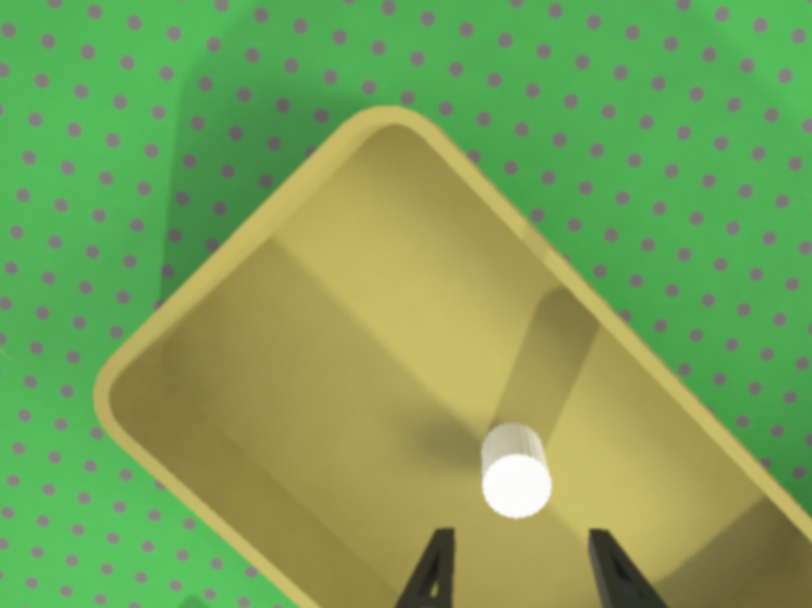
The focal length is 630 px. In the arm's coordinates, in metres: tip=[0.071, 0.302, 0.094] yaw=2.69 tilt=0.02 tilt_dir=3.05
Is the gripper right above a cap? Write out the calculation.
Cap: pixel (515, 470)
Spot straight below the gripper: (511, 465)
Gap right in the image: about 0.001 m
Gap up in the image: about -0.002 m
Image right, in the arm's axes = (cos(yaw), sin(yaw)) = (cos(2.69), sin(2.69)) = (-0.900, 0.436)
Image up, in the arm's axes = (-sin(yaw), cos(yaw)) = (-0.436, -0.900)
Move = gap right * image right + gap up * image up = 0.001 * (-0.900, 0.436) + (-0.002) * (-0.436, -0.900) = (0.000, 0.002) m
Target = tip + move = (0.071, 0.302) + (0.000, 0.002) = (0.071, 0.304) m
Length of the move = sqrt(0.000^2 + 0.002^2) = 0.002 m
Lined up (within 0.02 m)? 0.002 < 0.02, so yes
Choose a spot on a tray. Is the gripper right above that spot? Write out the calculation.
Tray: pixel (397, 409)
Spot straight below the gripper: (511, 465)
Gap right in the image: about -0.032 m
Gap up in the image: about 0.007 m
Image right, in the arm's axes = (cos(yaw), sin(yaw)) = (cos(2.69), sin(2.69)) = (-0.900, 0.436)
Image up, in the arm's axes = (-sin(yaw), cos(yaw)) = (-0.436, -0.900)
Move = gap right * image right + gap up * image up = -0.032 * (-0.900, 0.436) + 0.007 * (-0.436, -0.900) = (0.026, -0.020) m
Target = tip + move = (0.071, 0.302) + (0.026, -0.020) = (0.097, 0.282) m
Length of the move = sqrt(0.026^2 + (-0.020)^2) = 0.033 m
Lined up (within 0.02 m)? 0.033 >= 0.02, so no
